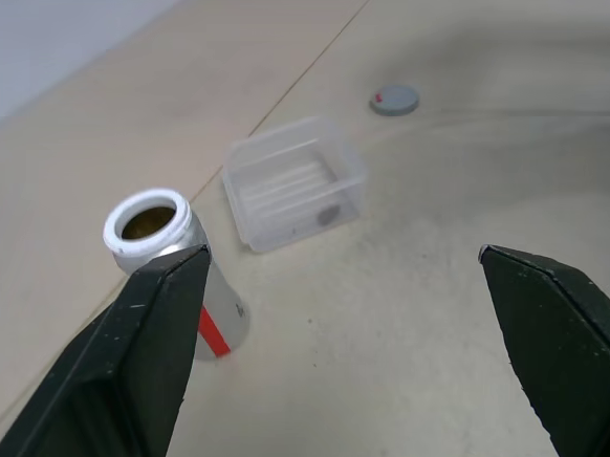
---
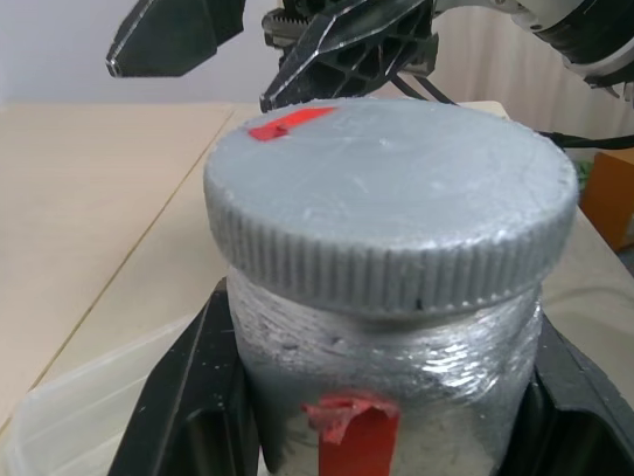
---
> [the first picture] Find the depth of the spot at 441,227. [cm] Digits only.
29.8
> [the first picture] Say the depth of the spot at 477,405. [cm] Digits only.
21.3
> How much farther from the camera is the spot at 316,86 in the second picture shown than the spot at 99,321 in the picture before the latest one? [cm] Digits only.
4.5
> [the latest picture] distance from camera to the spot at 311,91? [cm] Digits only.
11.3
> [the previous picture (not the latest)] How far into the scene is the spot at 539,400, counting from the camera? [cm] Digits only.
7.6
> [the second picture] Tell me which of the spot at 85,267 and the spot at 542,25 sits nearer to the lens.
spot at 542,25
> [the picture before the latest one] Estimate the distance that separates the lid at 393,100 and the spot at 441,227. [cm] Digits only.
17.0
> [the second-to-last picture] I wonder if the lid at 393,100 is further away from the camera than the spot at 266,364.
Yes
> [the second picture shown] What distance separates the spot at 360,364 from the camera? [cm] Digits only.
5.5
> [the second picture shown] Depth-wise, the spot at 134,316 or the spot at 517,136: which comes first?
spot at 517,136
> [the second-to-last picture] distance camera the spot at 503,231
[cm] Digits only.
28.6
